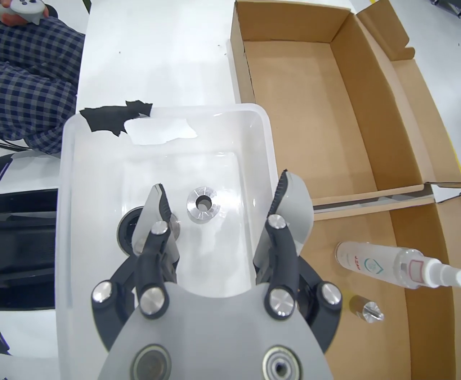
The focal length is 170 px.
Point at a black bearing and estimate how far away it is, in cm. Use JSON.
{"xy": [124, 230], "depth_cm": 16.6}
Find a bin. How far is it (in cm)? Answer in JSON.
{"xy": [69, 187], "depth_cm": 15.0}
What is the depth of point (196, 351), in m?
0.05
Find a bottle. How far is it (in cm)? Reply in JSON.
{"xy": [381, 264], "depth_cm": 16.9}
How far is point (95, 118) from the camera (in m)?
0.16
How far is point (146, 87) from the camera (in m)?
0.28
